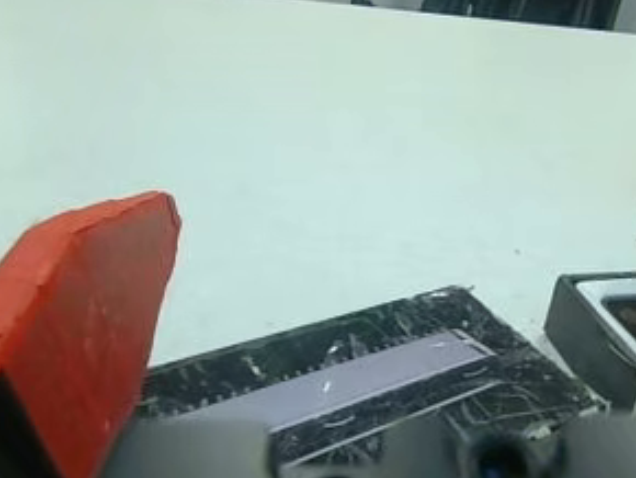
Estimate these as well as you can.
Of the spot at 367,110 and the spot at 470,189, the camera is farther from the spot at 367,110.
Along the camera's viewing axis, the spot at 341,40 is 51.3 centimetres out.
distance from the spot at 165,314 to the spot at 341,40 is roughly 36.6 centimetres
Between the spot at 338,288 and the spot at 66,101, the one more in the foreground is the spot at 338,288.
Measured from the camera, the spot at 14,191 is 25.5 centimetres away.
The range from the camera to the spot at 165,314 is 19.6 centimetres.
